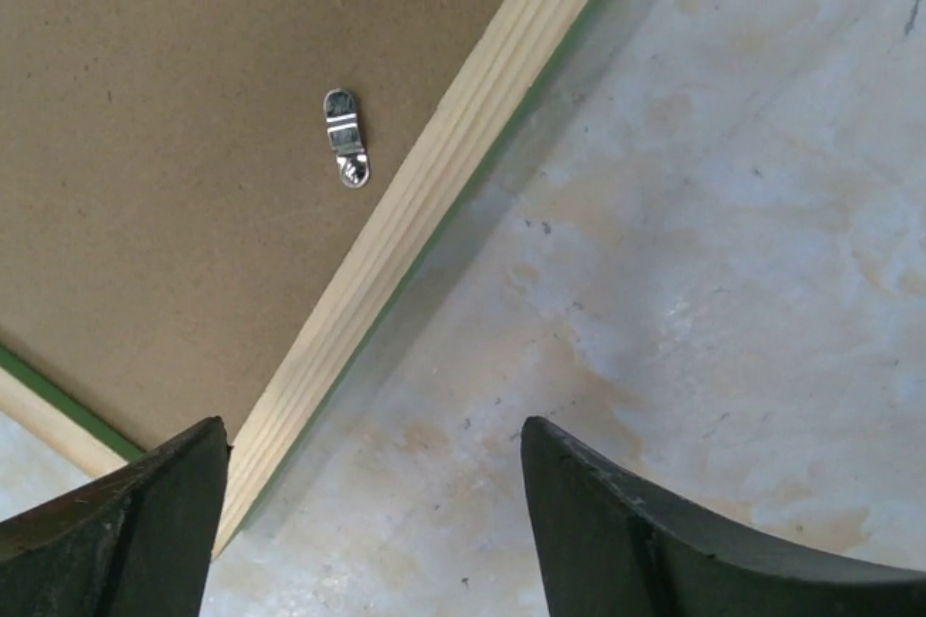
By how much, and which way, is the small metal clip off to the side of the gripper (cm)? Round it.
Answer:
1 centimeter to the left
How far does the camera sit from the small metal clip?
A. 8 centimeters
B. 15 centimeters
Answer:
B.
